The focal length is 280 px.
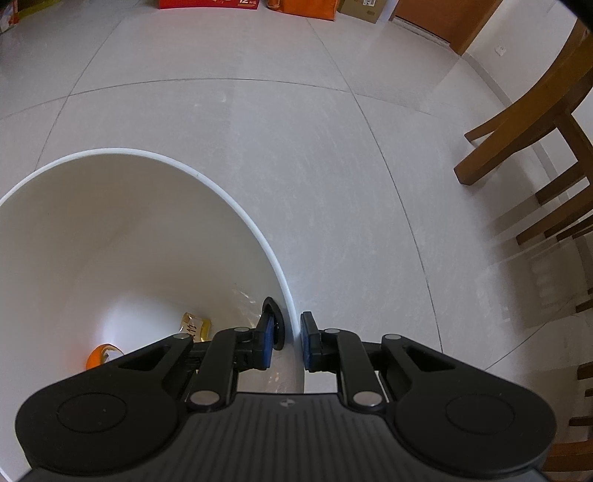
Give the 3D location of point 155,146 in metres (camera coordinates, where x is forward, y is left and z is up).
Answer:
(0.401, 0.250, 0.191)

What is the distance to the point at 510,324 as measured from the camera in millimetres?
450

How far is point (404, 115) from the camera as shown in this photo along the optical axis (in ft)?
2.028

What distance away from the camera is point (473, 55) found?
137.3 cm

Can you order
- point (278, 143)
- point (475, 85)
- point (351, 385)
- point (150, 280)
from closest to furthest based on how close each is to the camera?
point (351, 385) → point (150, 280) → point (278, 143) → point (475, 85)

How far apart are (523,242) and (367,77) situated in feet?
2.108

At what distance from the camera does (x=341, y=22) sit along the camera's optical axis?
0.861 meters

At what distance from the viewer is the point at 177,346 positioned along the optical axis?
0.080m

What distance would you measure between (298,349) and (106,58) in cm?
87.4

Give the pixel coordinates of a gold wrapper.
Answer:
[195, 324]

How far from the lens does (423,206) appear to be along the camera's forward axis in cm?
49.4

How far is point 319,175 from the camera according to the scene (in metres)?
0.455

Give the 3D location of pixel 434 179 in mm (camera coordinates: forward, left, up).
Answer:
(540, -296, 172)

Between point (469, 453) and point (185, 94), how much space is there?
2.075ft

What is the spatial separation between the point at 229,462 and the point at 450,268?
506 millimetres

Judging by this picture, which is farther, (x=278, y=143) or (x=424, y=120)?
(x=424, y=120)

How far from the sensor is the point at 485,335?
0.422m

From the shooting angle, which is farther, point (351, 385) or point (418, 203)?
point (418, 203)
